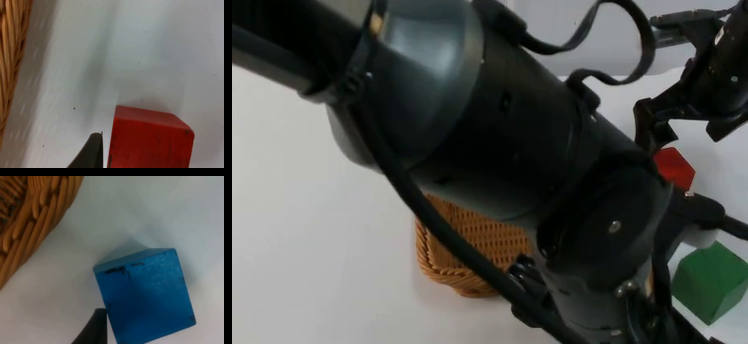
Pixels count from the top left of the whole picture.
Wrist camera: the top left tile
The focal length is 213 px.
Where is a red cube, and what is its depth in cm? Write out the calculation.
Location: (151, 140)
Opposite edges: (111, 136), (192, 148)
Apparent span = √((192 - 111)² + (148 - 136)²) = 82 px
True span ≈ 4.9 cm
Distance = focal length × true span / apparent span = 213 × 4.9 / 82 = 12.7 cm
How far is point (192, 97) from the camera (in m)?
0.177
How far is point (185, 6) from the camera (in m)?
0.172
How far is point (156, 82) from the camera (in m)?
0.177
